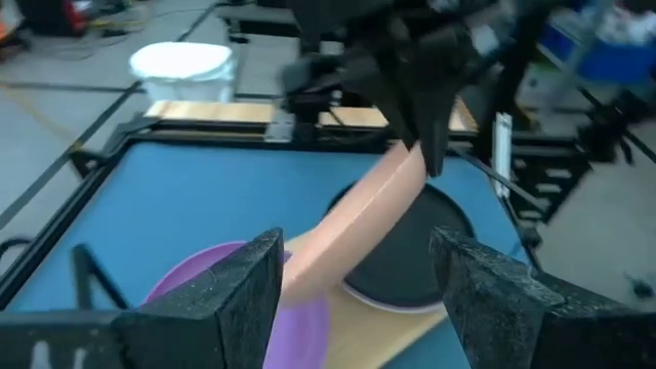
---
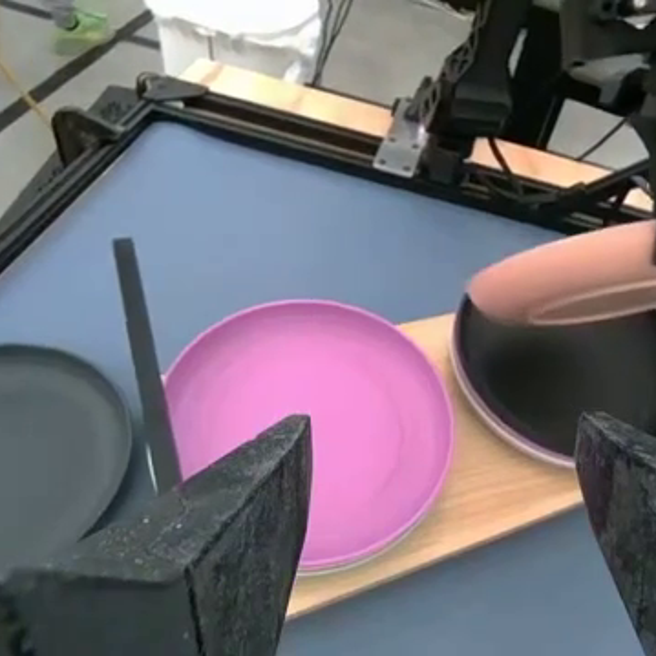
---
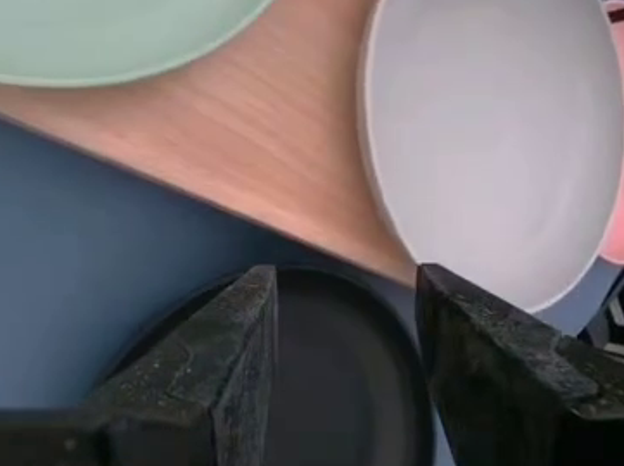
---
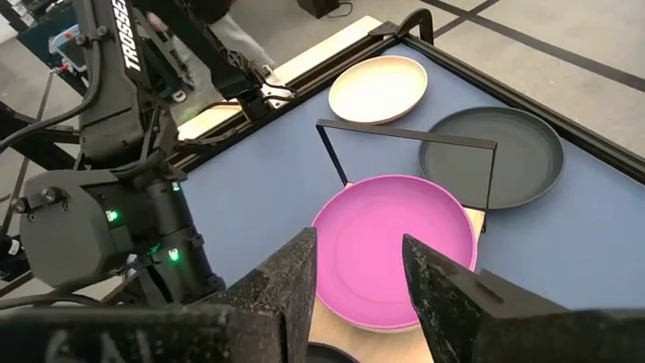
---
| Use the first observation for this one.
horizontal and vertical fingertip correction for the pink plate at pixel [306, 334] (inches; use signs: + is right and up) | (-1.4, -8.0) |
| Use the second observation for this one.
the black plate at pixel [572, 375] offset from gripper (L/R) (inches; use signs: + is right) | 5.1 |
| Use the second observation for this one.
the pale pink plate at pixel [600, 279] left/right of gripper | right |
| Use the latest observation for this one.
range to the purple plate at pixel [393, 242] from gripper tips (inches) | 11.6 |
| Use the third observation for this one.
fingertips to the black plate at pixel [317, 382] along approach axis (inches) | 5.7 |
